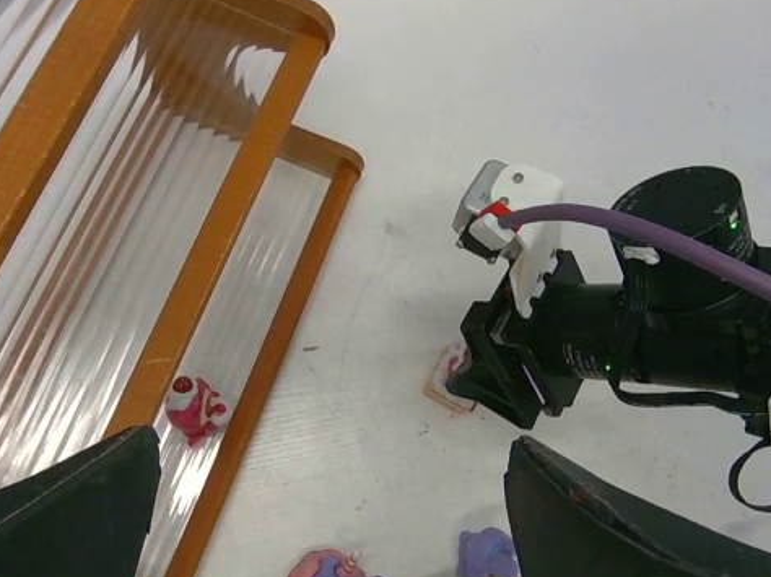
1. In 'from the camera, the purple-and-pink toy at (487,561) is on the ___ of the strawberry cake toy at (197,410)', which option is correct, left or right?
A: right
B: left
A
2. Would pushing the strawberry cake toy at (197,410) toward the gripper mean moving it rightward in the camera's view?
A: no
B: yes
B
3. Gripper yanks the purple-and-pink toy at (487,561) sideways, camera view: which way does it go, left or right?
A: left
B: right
A
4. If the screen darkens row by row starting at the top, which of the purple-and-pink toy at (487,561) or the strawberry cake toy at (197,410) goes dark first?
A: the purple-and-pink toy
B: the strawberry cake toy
B
